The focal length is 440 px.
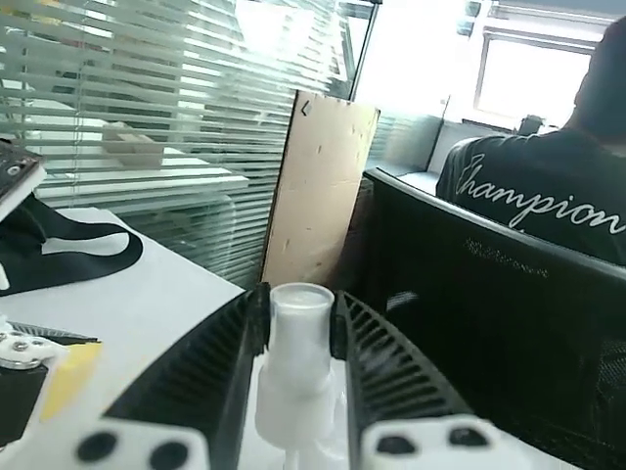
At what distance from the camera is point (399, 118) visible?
1.676 meters

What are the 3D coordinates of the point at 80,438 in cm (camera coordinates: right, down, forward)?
(-4.0, 3.4, 7.4)

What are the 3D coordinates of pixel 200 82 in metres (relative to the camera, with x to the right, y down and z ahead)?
(-0.244, -0.306, 0.886)

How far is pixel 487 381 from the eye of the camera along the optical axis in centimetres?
60.3

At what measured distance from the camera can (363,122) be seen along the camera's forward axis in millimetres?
1389

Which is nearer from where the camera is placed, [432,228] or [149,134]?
[432,228]

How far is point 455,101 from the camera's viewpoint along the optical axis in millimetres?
2124

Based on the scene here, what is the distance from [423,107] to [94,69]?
4.546ft

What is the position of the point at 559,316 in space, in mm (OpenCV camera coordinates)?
(279, 95, 518)

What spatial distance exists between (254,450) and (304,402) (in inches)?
9.54

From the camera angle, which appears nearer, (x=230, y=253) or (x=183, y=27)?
(x=183, y=27)

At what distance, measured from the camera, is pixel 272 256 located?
4.019 feet

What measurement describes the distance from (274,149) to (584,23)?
5.184ft

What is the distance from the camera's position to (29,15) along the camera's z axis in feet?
1.988

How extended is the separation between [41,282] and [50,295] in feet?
0.058

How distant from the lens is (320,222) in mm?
1395

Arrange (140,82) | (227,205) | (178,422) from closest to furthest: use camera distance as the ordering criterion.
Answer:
(178,422)
(140,82)
(227,205)

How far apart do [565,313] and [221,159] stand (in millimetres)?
757

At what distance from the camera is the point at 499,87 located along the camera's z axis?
2163 mm

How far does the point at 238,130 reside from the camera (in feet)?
3.333

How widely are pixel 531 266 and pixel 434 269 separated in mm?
118

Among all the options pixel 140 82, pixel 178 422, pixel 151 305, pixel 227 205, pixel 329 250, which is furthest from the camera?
pixel 329 250

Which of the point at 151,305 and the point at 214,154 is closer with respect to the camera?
the point at 151,305
